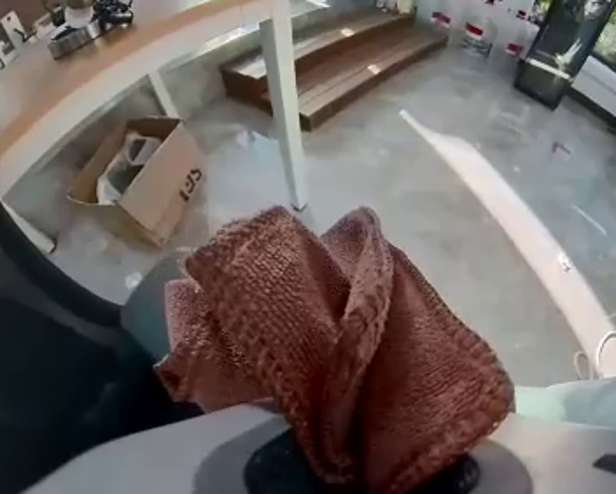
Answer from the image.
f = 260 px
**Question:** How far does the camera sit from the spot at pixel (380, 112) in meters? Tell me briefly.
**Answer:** The depth is 1.39 m.

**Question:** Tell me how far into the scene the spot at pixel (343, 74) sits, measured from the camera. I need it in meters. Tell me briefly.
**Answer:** I'd say 1.45 m.

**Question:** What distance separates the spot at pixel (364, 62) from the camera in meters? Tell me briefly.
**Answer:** Looks like 1.52 m.

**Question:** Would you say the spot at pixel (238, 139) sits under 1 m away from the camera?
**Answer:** No.

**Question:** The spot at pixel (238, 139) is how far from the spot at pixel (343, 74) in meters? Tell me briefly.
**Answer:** I'd say 0.74 m.

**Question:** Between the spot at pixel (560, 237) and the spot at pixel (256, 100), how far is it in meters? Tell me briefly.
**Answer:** About 1.77 m apart.

